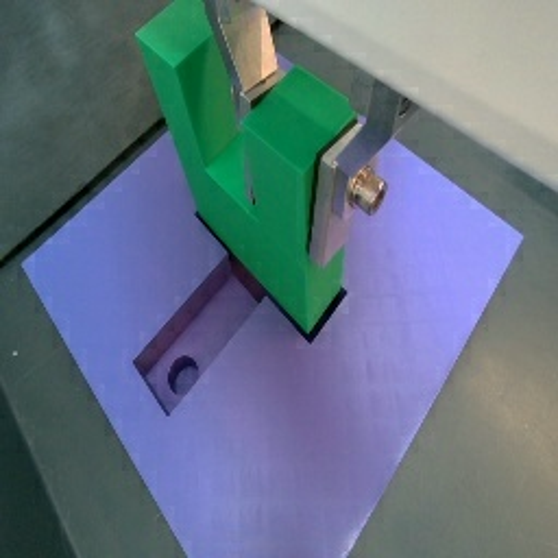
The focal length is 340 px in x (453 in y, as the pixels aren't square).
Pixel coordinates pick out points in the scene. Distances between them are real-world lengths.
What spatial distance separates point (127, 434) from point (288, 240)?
0.12 meters

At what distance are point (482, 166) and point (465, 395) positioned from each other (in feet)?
0.54

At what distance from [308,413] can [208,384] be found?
0.182ft

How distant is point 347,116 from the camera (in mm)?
117

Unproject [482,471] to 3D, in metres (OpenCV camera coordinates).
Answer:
(0.131, 0.089, 0.211)

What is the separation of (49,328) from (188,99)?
201 mm

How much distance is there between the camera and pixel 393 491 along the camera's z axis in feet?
0.69

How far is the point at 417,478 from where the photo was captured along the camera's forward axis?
0.21 metres

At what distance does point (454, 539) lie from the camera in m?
0.20

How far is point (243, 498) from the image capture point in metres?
0.17

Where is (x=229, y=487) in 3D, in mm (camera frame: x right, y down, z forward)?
(-21, 76, 167)

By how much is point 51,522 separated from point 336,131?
0.779 ft

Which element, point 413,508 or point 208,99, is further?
point 413,508

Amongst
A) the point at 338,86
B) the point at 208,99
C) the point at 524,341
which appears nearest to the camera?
the point at 208,99

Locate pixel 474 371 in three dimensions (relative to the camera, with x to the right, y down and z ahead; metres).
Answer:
(0.140, 0.047, 0.234)

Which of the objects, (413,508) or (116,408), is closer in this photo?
(116,408)

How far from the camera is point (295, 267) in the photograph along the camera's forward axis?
0.15m

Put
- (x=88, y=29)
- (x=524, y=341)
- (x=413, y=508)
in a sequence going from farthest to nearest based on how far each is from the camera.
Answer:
(x=88, y=29), (x=524, y=341), (x=413, y=508)

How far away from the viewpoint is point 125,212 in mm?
235

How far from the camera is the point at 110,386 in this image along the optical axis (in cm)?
19.0

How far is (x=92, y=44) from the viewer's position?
30.2 centimetres

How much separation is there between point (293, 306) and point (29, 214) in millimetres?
253
